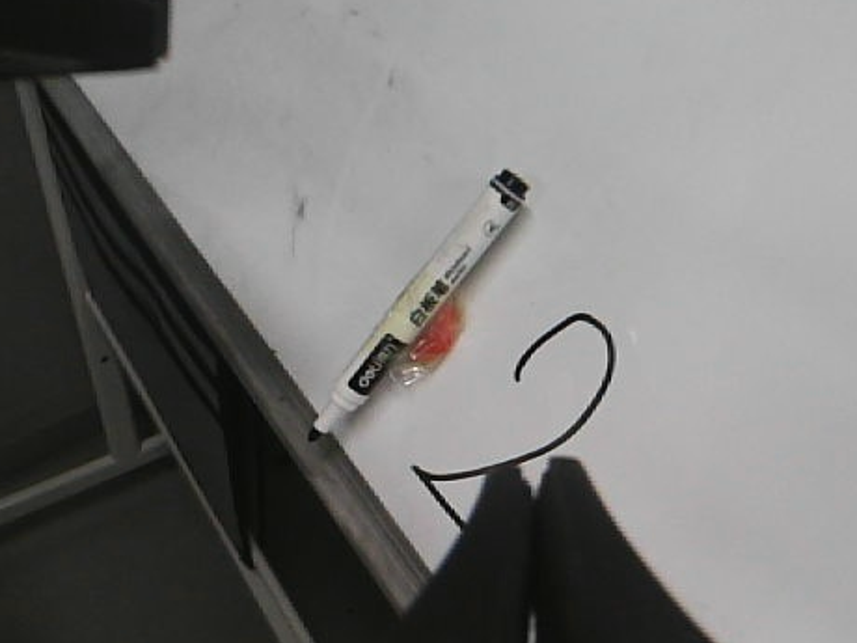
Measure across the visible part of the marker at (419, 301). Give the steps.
Real size ≈ 13.7 cm
Edge pixels: (310, 439), (518, 178)
Apparent size = √((518 − 310)² + (439 − 178)²) = 334 px
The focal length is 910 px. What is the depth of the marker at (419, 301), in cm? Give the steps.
Depth = focal length × real size ÷ apparent size = 910 × 13.7 ÷ 334 = 37.3 cm
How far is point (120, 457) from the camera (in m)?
1.334
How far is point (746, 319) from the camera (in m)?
0.311
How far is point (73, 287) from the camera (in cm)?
109.5
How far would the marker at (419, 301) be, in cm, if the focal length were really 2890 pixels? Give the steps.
Depth = focal length × real size ÷ apparent size = 2890 × 13.7 ÷ 334 = 118.5 cm
